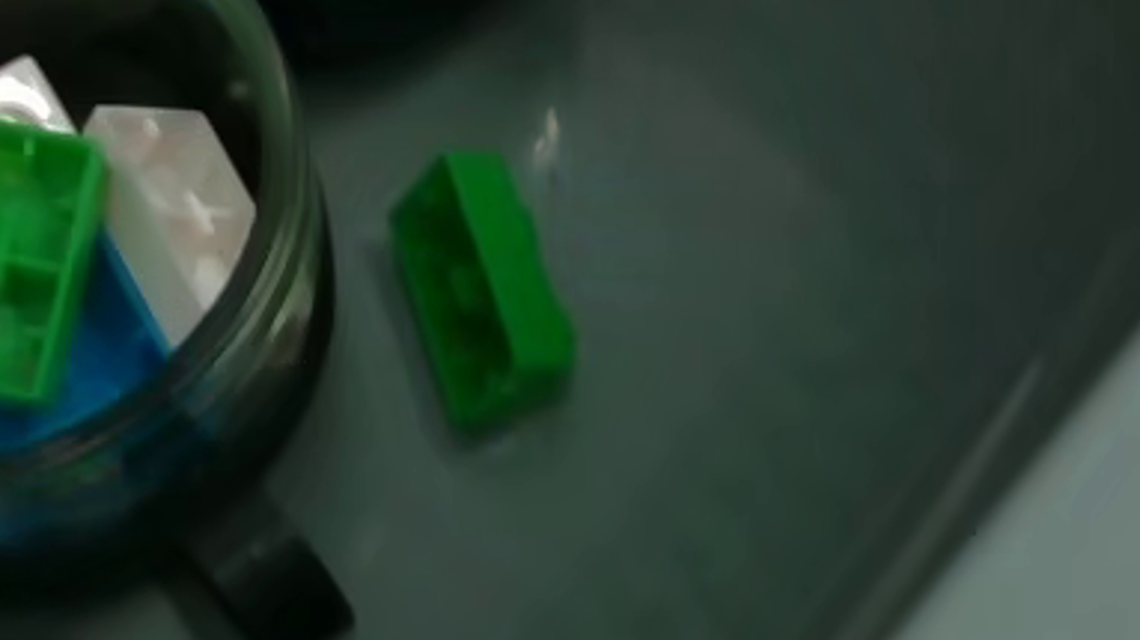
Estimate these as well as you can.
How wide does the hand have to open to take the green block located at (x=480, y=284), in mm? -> 19 mm
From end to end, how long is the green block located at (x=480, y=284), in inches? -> My estimate is 1.3 in.
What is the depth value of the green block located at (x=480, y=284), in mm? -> Looks like 226 mm.
